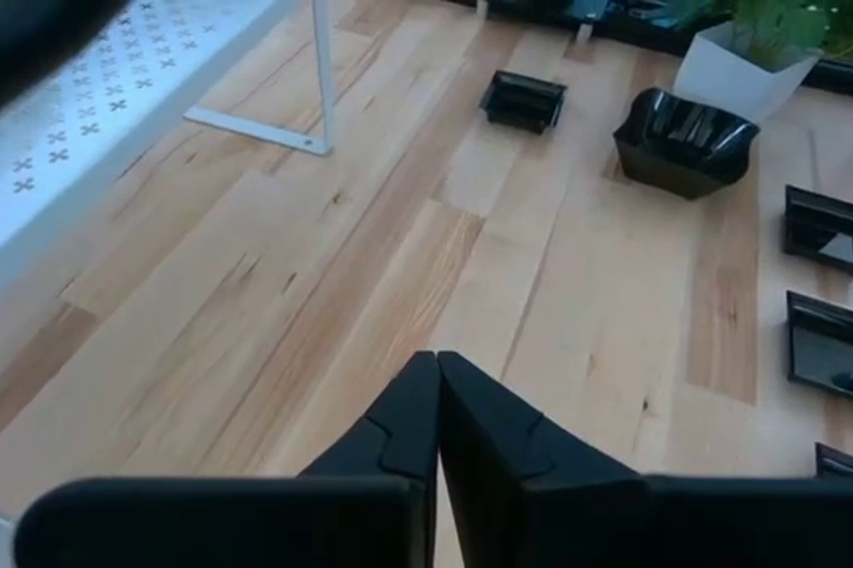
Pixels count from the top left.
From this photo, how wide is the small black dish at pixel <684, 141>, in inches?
3.5 in
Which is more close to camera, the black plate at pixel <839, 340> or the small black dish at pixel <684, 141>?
The black plate.
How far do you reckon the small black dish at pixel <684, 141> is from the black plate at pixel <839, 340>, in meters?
0.172 m or so.
